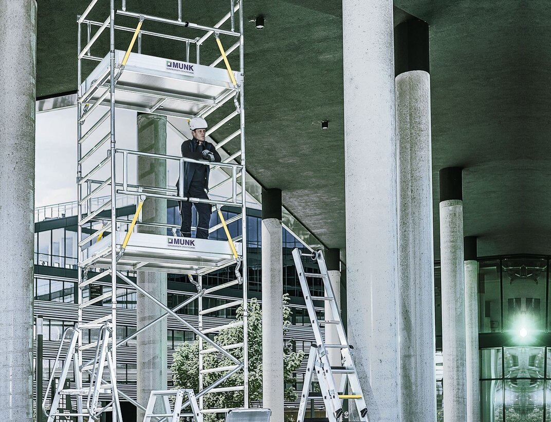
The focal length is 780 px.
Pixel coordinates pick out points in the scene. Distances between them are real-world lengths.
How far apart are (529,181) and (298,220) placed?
9.30m

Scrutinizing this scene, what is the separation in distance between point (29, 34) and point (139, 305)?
928cm

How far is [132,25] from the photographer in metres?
15.8

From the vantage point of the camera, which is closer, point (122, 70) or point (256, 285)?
point (122, 70)

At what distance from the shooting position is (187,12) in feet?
49.4

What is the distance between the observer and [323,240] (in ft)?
114

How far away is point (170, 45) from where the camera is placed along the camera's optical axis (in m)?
16.7

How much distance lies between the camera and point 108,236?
375 inches

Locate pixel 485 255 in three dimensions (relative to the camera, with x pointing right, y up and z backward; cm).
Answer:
(1047, -219, -3903)

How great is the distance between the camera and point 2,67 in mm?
10609

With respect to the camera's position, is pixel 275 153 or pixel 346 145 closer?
pixel 346 145

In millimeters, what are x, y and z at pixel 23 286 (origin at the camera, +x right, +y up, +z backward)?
(-3322, -1001, -10359)

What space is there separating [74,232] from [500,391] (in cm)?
2664

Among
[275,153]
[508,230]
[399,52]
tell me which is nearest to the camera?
[399,52]

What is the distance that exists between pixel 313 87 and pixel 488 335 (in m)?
23.5

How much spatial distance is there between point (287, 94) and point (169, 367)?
2789 centimetres

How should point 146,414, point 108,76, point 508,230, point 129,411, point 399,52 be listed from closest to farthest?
point 146,414, point 108,76, point 399,52, point 508,230, point 129,411

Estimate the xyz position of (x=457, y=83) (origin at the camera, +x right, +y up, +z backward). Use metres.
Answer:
(4.31, 3.02, -18.55)

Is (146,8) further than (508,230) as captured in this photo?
No

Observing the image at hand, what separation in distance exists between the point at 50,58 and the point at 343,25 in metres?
8.52

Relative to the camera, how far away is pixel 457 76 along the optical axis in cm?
1816

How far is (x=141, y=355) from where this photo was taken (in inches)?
744

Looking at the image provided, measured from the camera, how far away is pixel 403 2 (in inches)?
550
